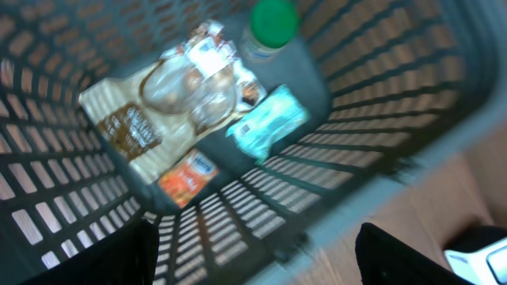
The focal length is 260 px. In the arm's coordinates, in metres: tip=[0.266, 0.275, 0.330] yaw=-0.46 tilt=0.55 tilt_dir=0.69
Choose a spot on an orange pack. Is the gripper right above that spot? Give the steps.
Orange pack: pixel (188, 176)
Where the gripper would land: (204, 173)
Gap right in the picture ≈ -0.024 m
Gap up in the picture ≈ -0.004 m
Picture right, in the arm's axes = (cos(yaw), sin(yaw)) = (cos(-0.46), sin(-0.46)) = (0.896, -0.444)
Picture up, in the arm's axes = (-sin(yaw), cos(yaw)) = (0.444, 0.896)
Move = gap right × picture right + gap up × picture up = -0.024 × (0.896, -0.444) + (-0.004) × (0.444, 0.896) = (-0.023, 0.007) m
New position = tip + move = (0.266, 0.275) + (-0.023, 0.007) = (0.243, 0.282) m
Length of the move = √((-0.023)² + 0.007²) = 0.024 m
Lined up (within 0.02 m)? 0.024 ≥ 0.02, so no
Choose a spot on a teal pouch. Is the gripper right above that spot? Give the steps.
Teal pouch: pixel (269, 122)
Where the gripper would land: (204, 173)
Gap right in the picture ≈ 0.099 m
Gap up in the picture ≈ 0.079 m
Picture right, in the arm's axes = (cos(yaw), sin(yaw)) = (cos(-0.46), sin(-0.46)) = (0.896, -0.444)
Picture up, in the arm's axes = (-sin(yaw), cos(yaw)) = (0.444, 0.896)
Move = gap right × picture right + gap up × picture up = 0.099 × (0.896, -0.444) + 0.079 × (0.444, 0.896) = (0.124, 0.027) m
New position = tip + move = (0.266, 0.275) + (0.124, 0.027) = (0.390, 0.302) m
Length of the move = √(0.124² + 0.027²) = 0.127 m
Lined up (within 0.02 m)? 0.127 ≥ 0.02, so no
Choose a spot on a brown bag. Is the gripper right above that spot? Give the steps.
Brown bag: pixel (131, 131)
Where the gripper would land: (204, 173)
Gap right in the picture ≈ -0.102 m
Gap up in the picture ≈ 0.059 m
Picture right, in the arm's axes = (cos(yaw), sin(yaw)) = (cos(-0.46), sin(-0.46)) = (0.896, -0.444)
Picture up, in the arm's axes = (-sin(yaw), cos(yaw)) = (0.444, 0.896)
Move = gap right × picture right + gap up × picture up = -0.102 × (0.896, -0.444) + 0.059 × (0.444, 0.896) = (-0.065, 0.098) m
New position = tip + move = (0.266, 0.275) + (-0.065, 0.098) = (0.201, 0.373) m
Length of the move = √((-0.065)² + 0.098²) = 0.118 m
Lined up (within 0.02 m)? 0.118 ≥ 0.02, so no
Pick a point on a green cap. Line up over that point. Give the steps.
Green cap: pixel (273, 20)
Where the gripper would land: (204, 173)
Gap right in the picture ≈ 0.084 m
Gap up in the picture ≈ 0.211 m
Picture right, in the arm's axes = (cos(yaw), sin(yaw)) = (cos(-0.46), sin(-0.46)) = (0.896, -0.444)
Picture up, in the arm's axes = (-sin(yaw), cos(yaw)) = (0.444, 0.896)
Move = gap right × picture right + gap up × picture up = 0.084 × (0.896, -0.444) + 0.211 × (0.444, 0.896) = (0.169, 0.152) m
New position = tip + move = (0.266, 0.275) + (0.169, 0.152) = (0.435, 0.427) m
Length of the move = √(0.169² + 0.152²) = 0.227 m
Already lined up (within 0.02 m)? 0.227 ≥ 0.02, so no
